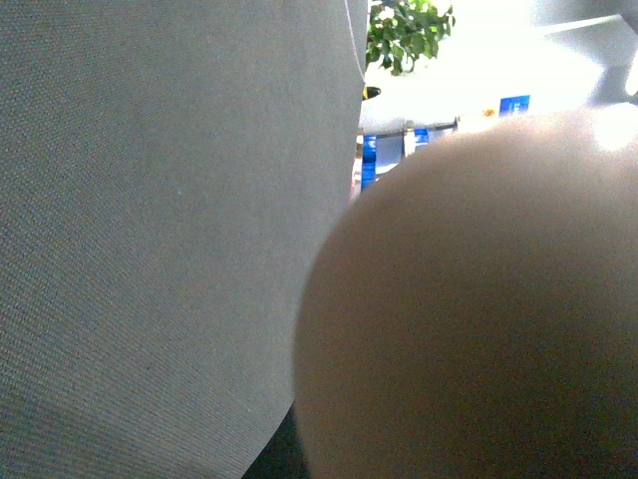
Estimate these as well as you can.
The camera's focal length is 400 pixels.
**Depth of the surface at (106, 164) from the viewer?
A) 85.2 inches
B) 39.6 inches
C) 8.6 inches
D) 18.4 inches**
C

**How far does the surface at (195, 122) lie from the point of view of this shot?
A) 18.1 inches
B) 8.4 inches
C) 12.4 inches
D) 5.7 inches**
C

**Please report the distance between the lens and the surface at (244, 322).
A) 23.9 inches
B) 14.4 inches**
B

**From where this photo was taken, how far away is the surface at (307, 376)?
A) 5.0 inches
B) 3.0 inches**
B

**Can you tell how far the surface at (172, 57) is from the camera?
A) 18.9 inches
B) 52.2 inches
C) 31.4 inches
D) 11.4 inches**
D

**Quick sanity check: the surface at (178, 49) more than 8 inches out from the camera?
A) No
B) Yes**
B

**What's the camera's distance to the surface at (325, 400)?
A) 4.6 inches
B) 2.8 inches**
B

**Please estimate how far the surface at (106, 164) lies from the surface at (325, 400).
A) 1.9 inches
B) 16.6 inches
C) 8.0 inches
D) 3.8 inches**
C

